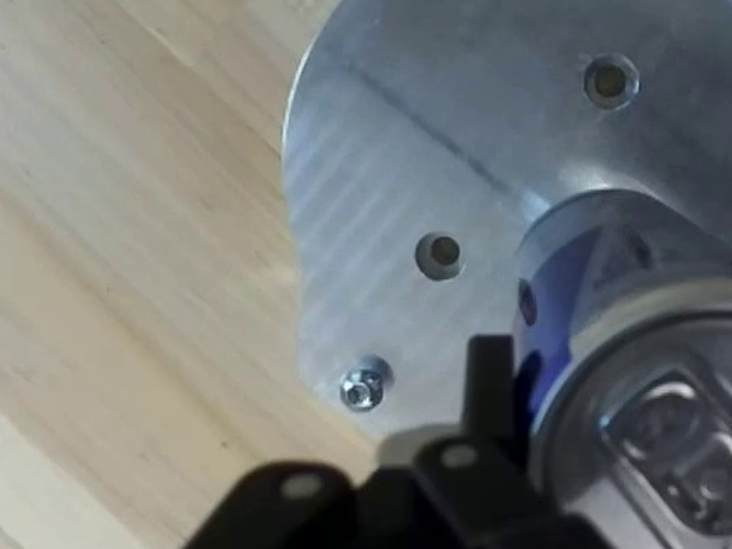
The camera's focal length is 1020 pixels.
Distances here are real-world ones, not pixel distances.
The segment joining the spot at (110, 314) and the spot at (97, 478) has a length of 6 centimeters.
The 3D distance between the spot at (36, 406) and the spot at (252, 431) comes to 8 centimeters.
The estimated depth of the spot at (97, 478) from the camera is 36 centimeters.
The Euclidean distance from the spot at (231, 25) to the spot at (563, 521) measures 25 centimeters.
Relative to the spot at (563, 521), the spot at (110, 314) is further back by 25 centimeters.
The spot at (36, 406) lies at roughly 37 centimeters from the camera.
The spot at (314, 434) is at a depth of 34 centimeters.
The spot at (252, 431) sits 35 centimeters from the camera.
